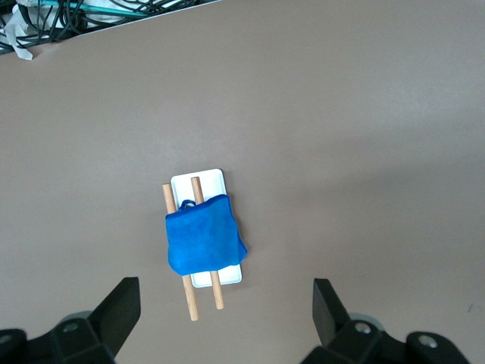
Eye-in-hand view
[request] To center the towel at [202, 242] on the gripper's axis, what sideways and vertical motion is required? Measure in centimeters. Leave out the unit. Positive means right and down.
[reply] (-6.0, 5.9)
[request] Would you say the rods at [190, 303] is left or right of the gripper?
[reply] left
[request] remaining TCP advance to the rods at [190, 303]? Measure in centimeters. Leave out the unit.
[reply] 31.8
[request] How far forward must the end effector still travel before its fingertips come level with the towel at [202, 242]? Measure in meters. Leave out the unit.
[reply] 0.316
